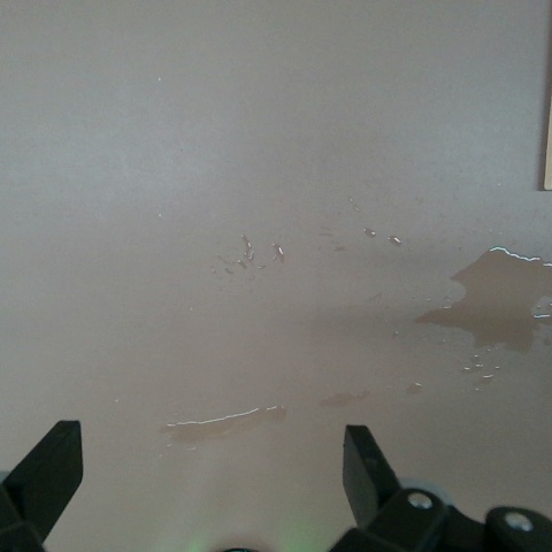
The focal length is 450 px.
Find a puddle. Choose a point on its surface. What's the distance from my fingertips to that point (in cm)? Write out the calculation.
Where the fingertips would meet: at (213, 449), depth ≈ 16.4 cm
Puddle: at (505, 282), depth ≈ 59.7 cm
Ahead = object depth - fingertip depth = 59.7 - 16.4 = 43.3 cm
Right of the fingertips ≈ 36.6 cm
Down from the fingertips ≈ -6.0 cm
Total distance = √(ahead² + right² + down²) = √(43.3² + 36.6² + (-6.0)²) = 57.0 cm
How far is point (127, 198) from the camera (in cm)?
61.0
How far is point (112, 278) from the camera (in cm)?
63.2
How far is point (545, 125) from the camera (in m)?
0.556
